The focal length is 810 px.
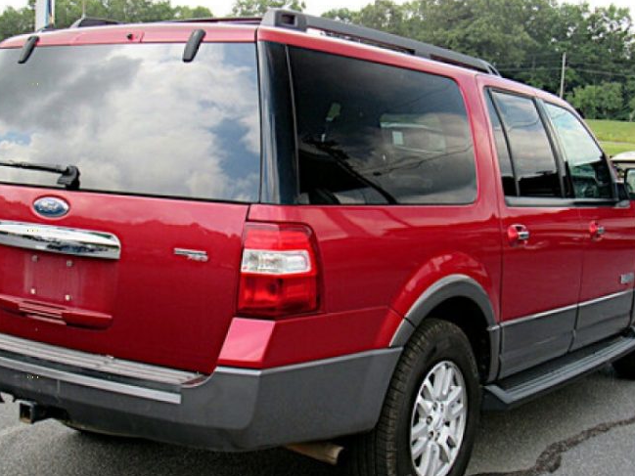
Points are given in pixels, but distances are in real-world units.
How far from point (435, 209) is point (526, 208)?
0.88m

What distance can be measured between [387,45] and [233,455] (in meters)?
2.16

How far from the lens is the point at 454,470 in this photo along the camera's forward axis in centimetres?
360

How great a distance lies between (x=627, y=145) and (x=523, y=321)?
62.7 metres

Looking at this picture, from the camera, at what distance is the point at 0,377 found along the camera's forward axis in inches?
123

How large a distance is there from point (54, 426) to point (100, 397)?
1708 millimetres

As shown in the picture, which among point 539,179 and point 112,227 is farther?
point 539,179

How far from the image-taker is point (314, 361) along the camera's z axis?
9.48 ft

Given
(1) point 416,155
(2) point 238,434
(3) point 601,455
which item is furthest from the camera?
(3) point 601,455

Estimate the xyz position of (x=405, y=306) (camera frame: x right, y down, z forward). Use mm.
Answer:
(350, 273, 3242)

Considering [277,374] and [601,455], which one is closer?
[277,374]

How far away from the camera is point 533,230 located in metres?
4.20

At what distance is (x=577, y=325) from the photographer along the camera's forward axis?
4.80 metres

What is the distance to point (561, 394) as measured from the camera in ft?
18.2

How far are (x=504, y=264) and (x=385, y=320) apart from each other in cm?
104

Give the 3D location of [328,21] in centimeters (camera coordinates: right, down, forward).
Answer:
(5, -91, 343)

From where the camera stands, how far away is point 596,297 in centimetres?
499

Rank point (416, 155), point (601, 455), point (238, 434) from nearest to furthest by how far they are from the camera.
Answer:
point (238, 434), point (416, 155), point (601, 455)

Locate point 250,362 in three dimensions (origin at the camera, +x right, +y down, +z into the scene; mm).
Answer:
(-224, 417, 2724)

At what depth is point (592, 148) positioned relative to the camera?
5311mm

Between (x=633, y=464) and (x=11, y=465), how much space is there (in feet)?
10.2

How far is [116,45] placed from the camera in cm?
323

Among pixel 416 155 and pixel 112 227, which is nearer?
pixel 112 227
